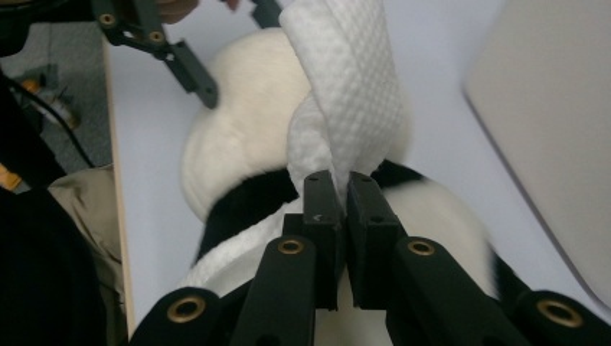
[INFO] camera-to-white quilted wipe at (346, 87) distance: 0.10 m
[INFO] sensor-to-spot at pixel (237, 251) distance: 0.10 m
[INFO] the spot at pixel (356, 196) depth estimate: 0.09 m
[INFO] camera-nearest of the spot at pixel (304, 231) and the spot at pixel (143, 186): The spot at pixel (304, 231)
[INFO] estimated depth of the spot at pixel (179, 240): 0.25 m
